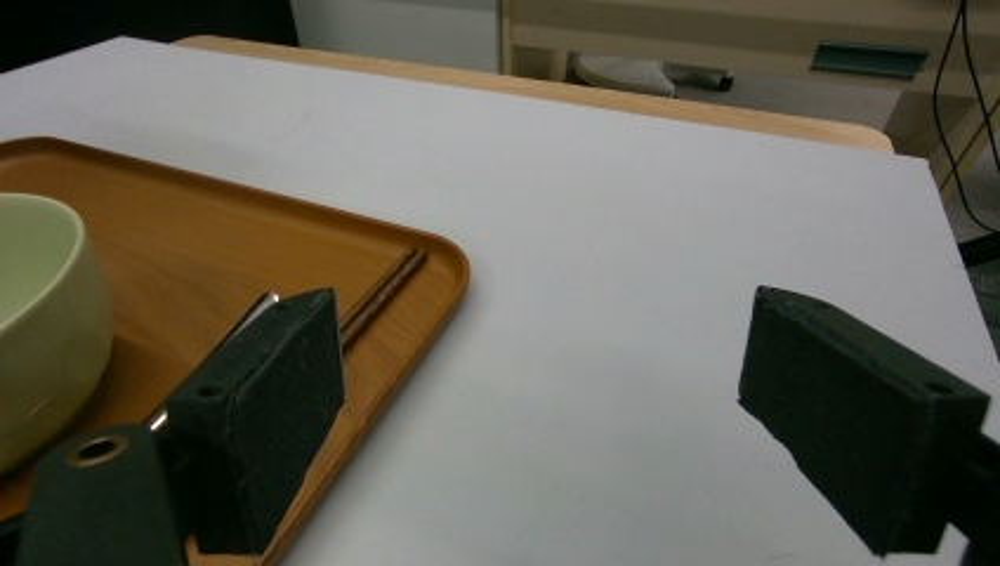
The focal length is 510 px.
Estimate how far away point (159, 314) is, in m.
0.240
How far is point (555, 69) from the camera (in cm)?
180.0
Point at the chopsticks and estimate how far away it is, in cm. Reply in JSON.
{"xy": [385, 288], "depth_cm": 24.5}
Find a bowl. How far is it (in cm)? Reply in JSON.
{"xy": [36, 343], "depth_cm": 15.8}
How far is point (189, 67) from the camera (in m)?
0.515
